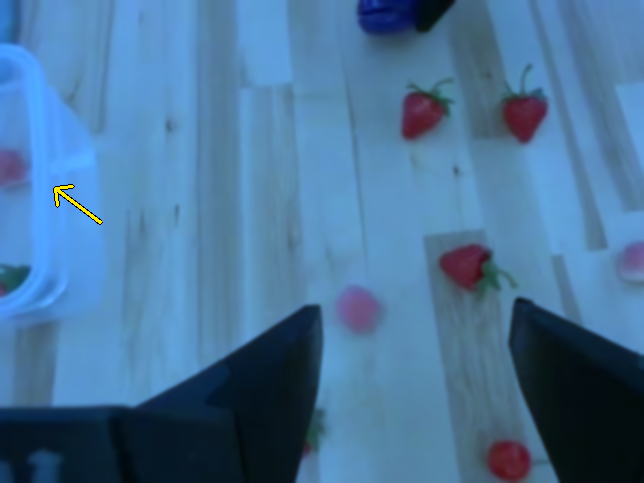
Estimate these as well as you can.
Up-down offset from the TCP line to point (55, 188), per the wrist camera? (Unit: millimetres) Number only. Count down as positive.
-1
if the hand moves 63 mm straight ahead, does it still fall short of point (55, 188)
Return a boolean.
true
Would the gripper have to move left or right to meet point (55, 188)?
left
